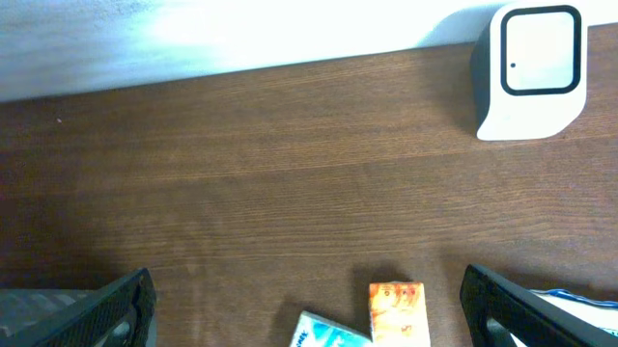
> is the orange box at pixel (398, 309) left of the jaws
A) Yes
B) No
B
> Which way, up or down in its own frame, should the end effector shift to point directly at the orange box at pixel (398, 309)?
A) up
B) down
B
